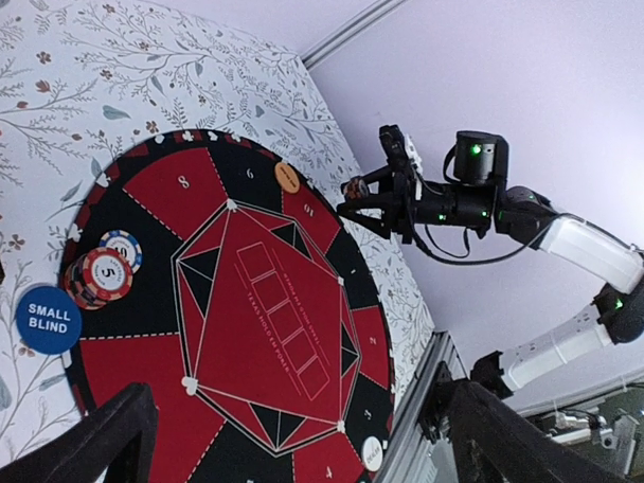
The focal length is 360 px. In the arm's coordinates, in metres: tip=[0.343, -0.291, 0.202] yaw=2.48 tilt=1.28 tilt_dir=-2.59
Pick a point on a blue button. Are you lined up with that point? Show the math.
Blue button: at (47, 314)
Where the gripper would land if lowered vertically: (90, 417)
Gap right in the image ≈ -0.050 m
Gap up in the image ≈ 0.059 m
Image right, in the arm's axes = (cos(yaw), sin(yaw)) = (cos(2.48), sin(2.48)) = (-0.789, 0.614)
Image up, in the arm's axes = (-sin(yaw), cos(yaw)) = (-0.614, -0.789)
Move = gap right · image right + gap up · image up = -0.050 · (-0.789, 0.614) + 0.059 · (-0.614, -0.789) = (0.003, -0.077) m
New position = tip + move = (0.343, -0.291) + (0.003, -0.077) = (0.346, -0.368) m
Distance to move = √(0.003² + (-0.077)²) = 0.077 m
Lined up (within 0.02 m)? 0.077 ≥ 0.02, so no
